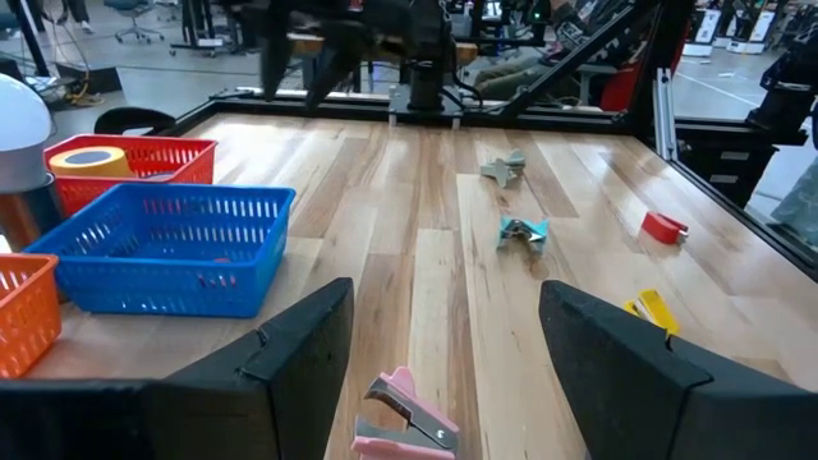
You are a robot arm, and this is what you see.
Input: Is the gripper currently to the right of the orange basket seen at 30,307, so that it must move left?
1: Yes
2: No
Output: 1
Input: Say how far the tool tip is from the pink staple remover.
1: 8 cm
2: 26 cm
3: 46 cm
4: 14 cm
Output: 4
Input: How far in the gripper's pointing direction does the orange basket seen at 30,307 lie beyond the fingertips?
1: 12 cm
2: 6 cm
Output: 1
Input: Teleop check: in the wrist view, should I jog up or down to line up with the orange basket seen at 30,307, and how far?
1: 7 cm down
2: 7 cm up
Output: 1
